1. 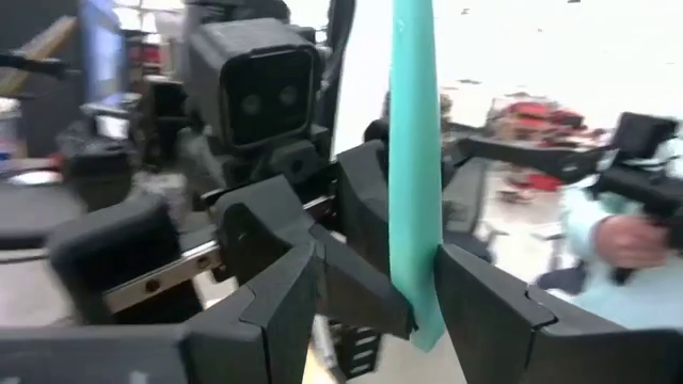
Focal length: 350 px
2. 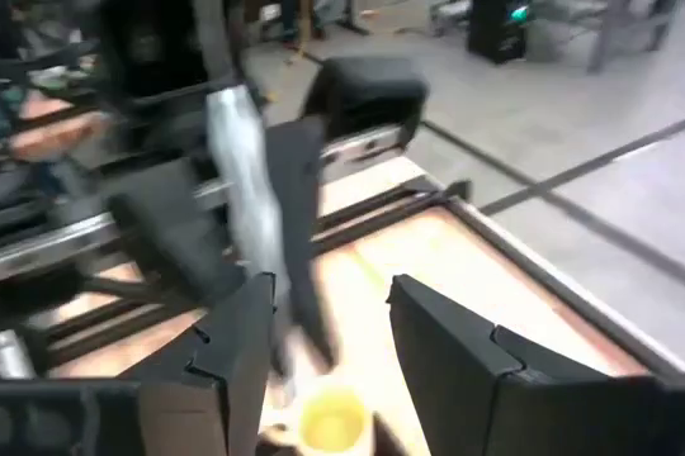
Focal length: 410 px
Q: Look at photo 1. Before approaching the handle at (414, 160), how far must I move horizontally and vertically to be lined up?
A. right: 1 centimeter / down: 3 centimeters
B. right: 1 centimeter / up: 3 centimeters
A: B. right: 1 centimeter / up: 3 centimeters
